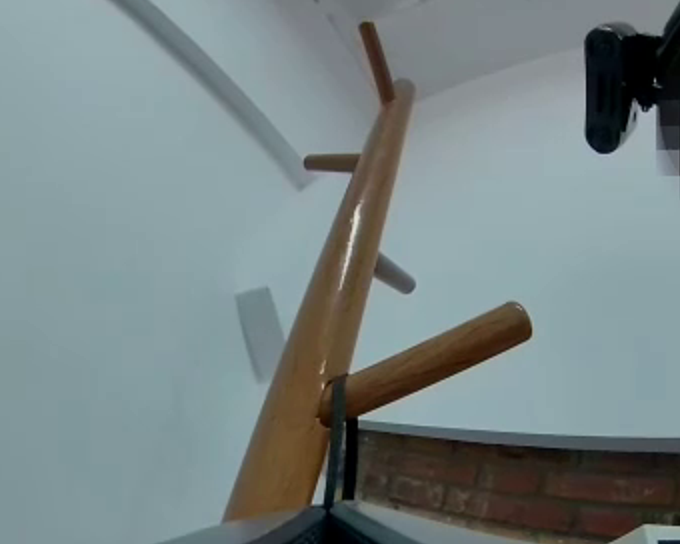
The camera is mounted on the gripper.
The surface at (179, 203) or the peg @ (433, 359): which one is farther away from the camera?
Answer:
the surface at (179, 203)
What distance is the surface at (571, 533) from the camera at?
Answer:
about 30.2 centimetres
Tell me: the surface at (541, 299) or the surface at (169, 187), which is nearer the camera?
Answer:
the surface at (541, 299)
